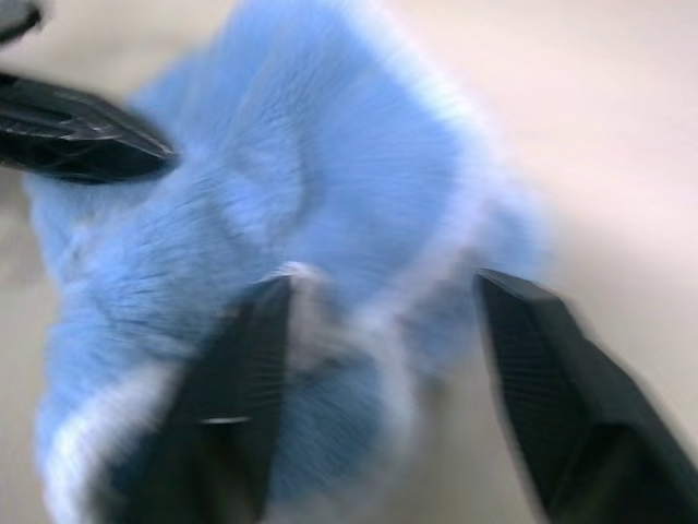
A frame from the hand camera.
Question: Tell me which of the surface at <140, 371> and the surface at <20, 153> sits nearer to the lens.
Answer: The surface at <140, 371>.

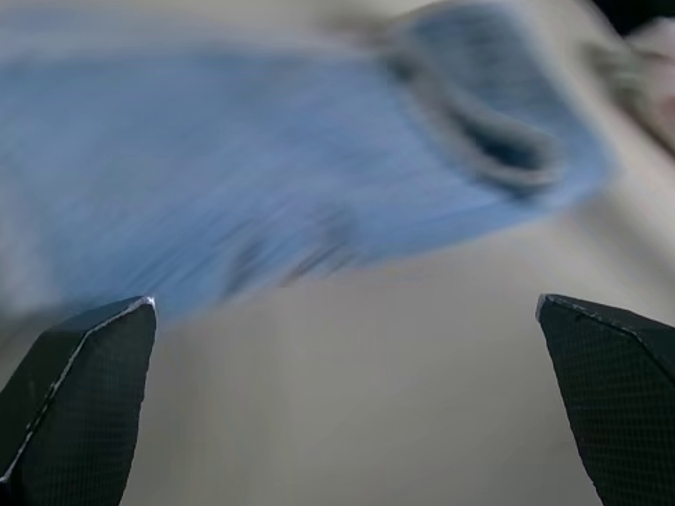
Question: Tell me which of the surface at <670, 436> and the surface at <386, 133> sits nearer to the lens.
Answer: The surface at <670, 436>.

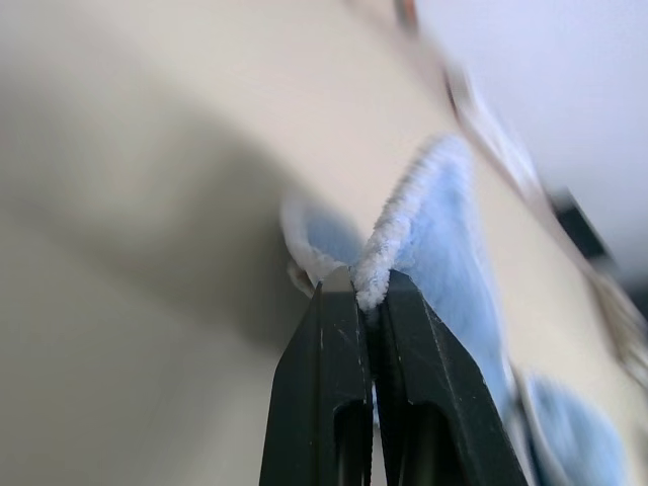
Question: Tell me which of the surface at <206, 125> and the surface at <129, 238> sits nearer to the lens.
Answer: The surface at <129, 238>.

